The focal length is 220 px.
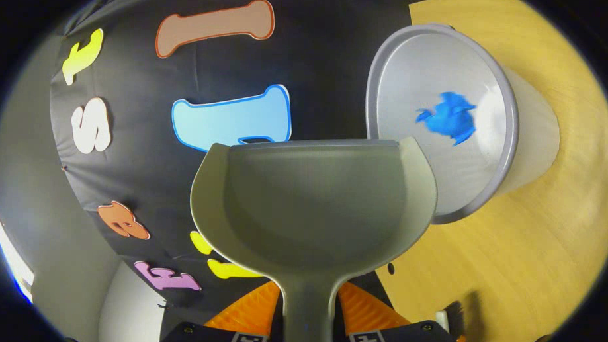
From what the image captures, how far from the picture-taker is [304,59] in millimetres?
426

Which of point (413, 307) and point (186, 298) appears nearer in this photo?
point (413, 307)

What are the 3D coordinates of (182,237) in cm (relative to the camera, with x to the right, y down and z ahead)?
(-43.6, 25.9, 63.0)

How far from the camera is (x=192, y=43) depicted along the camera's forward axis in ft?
1.229

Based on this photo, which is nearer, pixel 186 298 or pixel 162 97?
pixel 162 97

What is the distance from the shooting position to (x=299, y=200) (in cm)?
15.4

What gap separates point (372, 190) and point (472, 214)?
35.8 centimetres

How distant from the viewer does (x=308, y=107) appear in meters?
0.484

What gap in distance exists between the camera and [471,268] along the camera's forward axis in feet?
1.013

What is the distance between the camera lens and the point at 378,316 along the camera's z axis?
0.251 feet

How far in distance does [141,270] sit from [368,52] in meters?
1.332

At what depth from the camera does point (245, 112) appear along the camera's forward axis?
0.472m

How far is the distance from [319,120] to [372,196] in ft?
1.270

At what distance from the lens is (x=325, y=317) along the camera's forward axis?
0.083m

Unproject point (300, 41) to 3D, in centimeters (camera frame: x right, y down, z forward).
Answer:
(-0.9, -34.0, 40.2)

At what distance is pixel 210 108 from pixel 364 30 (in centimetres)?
44.0

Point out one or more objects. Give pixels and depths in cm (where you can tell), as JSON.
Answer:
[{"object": "bin", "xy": [442, 122]}, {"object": "dustpan", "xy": [313, 208], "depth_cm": 15.1}]
